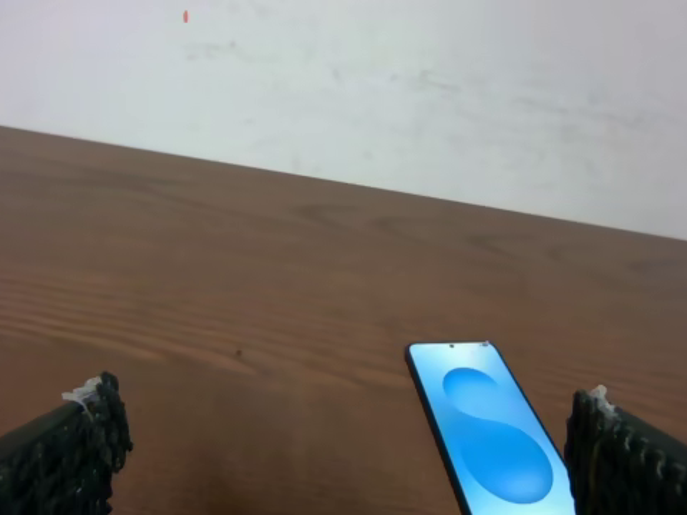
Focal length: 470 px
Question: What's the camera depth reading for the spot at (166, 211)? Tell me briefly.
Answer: 48.1 cm.

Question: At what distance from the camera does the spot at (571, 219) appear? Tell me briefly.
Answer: Around 63.3 cm.

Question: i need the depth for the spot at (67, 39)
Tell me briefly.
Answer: It's 53.9 cm away.

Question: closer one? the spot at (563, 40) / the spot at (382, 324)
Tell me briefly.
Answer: It looks like the spot at (382, 324) is nearer.

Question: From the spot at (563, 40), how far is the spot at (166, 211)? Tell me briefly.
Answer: 47.7 cm or so.

